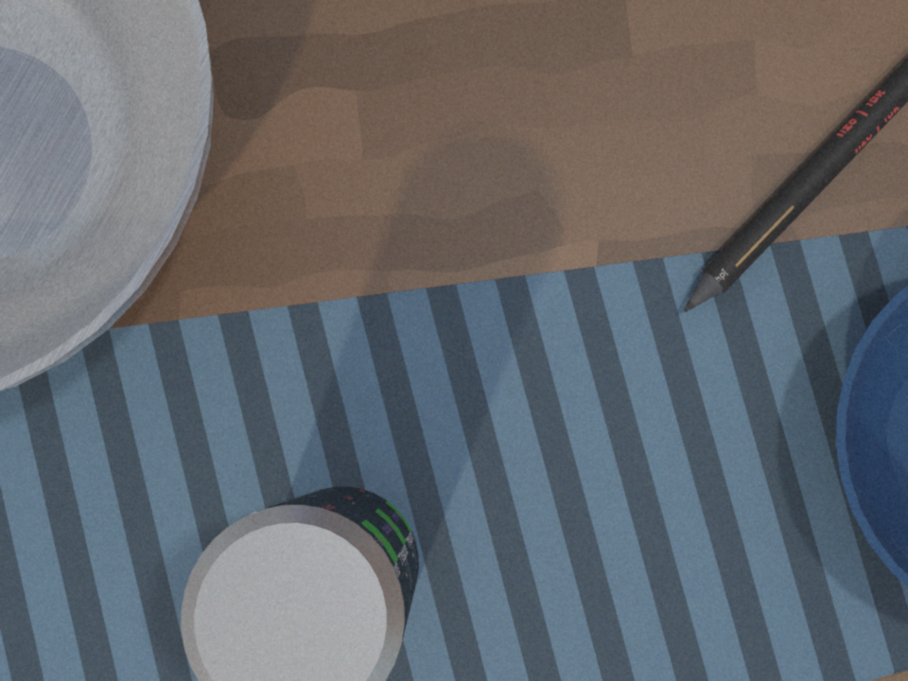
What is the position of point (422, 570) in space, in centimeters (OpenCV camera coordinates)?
(-1.1, 8.1, 39.9)

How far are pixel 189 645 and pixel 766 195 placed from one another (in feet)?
0.848

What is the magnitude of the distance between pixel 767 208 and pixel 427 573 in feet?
0.576

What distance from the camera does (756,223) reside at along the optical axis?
15.75 inches

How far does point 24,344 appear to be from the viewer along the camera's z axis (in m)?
0.375

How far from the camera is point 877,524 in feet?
1.247

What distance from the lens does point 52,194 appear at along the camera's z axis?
40.6 centimetres

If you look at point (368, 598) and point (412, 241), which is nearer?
point (368, 598)

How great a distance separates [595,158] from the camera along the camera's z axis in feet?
1.353

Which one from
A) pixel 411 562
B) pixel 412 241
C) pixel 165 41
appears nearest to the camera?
pixel 411 562

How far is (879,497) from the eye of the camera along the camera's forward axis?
1.278 feet

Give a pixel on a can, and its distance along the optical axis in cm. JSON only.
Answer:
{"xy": [304, 592], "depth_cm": 26.6}

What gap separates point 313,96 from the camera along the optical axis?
41.4 cm

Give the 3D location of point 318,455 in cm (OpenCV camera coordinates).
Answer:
(-4.8, 4.1, 40.3)

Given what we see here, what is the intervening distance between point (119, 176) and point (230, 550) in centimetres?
18.6

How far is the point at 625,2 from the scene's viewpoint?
418mm

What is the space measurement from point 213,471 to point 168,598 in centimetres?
4.6

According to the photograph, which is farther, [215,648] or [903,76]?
[903,76]
